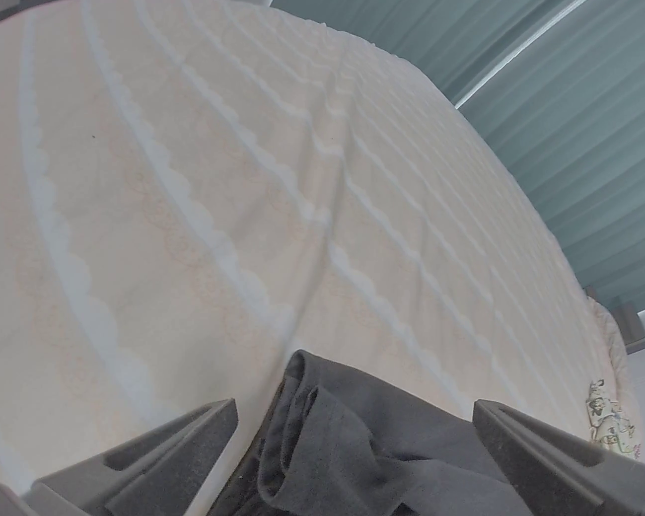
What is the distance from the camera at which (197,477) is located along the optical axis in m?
0.061

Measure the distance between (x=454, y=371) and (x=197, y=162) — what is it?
26.9 cm

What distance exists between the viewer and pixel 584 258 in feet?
3.683

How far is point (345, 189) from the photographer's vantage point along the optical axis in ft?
0.792

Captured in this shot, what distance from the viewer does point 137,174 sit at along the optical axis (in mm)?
145

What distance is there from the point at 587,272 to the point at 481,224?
159.3 centimetres

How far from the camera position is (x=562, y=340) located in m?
0.401

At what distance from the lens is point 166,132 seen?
171 millimetres

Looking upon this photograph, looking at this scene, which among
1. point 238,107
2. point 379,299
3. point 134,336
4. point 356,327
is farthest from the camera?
point 238,107

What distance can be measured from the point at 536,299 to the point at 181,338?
1.873 ft

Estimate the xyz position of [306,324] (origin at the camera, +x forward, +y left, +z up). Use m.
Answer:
(0.156, 0.010, -0.041)

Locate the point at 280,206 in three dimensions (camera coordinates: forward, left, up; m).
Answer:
(0.191, 0.032, 0.038)

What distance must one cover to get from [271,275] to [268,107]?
193 millimetres

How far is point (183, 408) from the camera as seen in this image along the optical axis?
101mm

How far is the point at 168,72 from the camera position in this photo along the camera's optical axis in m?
0.205

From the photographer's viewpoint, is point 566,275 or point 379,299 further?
point 566,275

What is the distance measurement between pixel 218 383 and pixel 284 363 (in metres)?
0.037

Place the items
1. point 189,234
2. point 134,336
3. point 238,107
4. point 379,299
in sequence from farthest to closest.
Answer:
point 238,107 > point 379,299 > point 189,234 > point 134,336

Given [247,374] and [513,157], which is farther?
[513,157]

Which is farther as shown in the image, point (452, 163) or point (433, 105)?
point (433, 105)

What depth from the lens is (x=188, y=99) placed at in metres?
0.201

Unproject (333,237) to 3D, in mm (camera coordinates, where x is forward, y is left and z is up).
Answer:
(205, -9, 17)

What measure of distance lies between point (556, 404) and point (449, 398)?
1.010 feet
